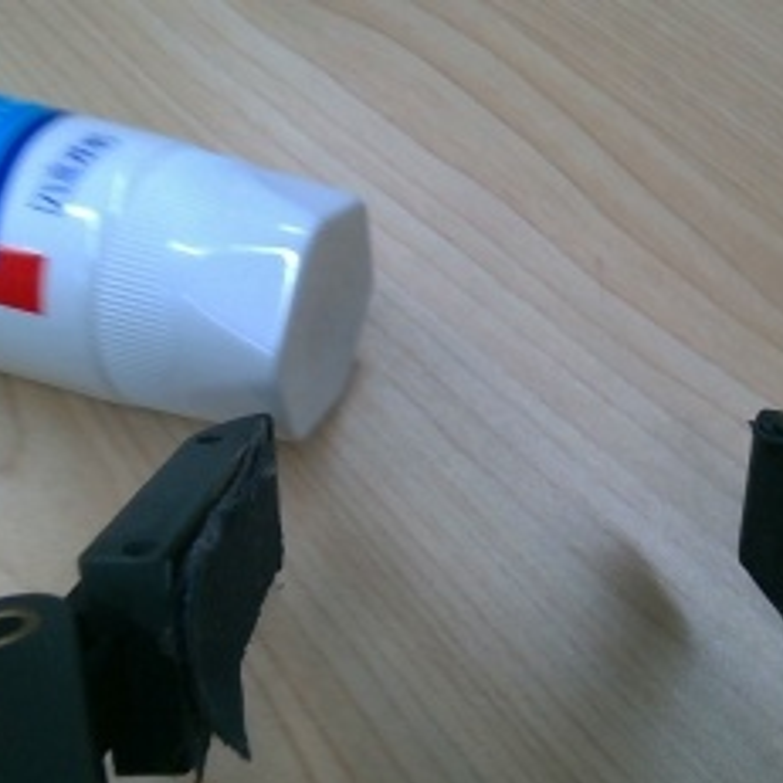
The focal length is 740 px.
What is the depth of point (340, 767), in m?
0.105
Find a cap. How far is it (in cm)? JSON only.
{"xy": [228, 306], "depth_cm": 9.6}
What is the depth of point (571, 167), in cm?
15.6
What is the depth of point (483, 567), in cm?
11.9
